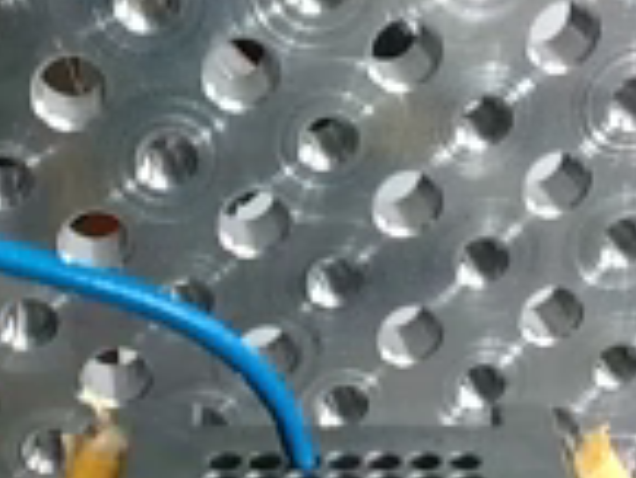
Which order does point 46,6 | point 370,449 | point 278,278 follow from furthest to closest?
point 278,278 → point 46,6 → point 370,449

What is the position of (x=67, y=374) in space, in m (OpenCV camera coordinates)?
(-0.033, 0.018, 0.172)

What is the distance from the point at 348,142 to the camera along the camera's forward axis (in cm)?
16.6

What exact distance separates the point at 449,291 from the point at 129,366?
0.144 ft

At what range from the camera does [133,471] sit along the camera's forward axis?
0.392ft

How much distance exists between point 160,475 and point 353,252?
0.196 ft

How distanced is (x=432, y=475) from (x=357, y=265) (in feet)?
0.192

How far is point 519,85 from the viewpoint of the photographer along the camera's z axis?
16.5cm

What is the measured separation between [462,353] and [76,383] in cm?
5.3

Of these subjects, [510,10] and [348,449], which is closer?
[348,449]

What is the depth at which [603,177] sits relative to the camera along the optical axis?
0.570 feet

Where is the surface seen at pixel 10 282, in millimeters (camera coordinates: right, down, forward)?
(-38, 6, 165)

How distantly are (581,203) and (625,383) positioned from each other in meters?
0.031

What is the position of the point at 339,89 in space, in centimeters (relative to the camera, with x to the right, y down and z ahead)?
(0.3, -1.8, 16.1)

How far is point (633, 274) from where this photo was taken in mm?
181

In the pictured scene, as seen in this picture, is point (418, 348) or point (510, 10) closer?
point (510, 10)

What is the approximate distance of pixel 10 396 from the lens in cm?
17.2

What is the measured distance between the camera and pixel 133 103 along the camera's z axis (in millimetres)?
157

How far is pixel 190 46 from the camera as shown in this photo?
0.155 metres

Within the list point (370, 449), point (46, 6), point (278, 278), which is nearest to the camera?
point (370, 449)

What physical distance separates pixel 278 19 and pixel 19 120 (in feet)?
0.107

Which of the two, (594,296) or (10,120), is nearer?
(10,120)

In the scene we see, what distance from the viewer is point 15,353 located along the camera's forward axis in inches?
6.67
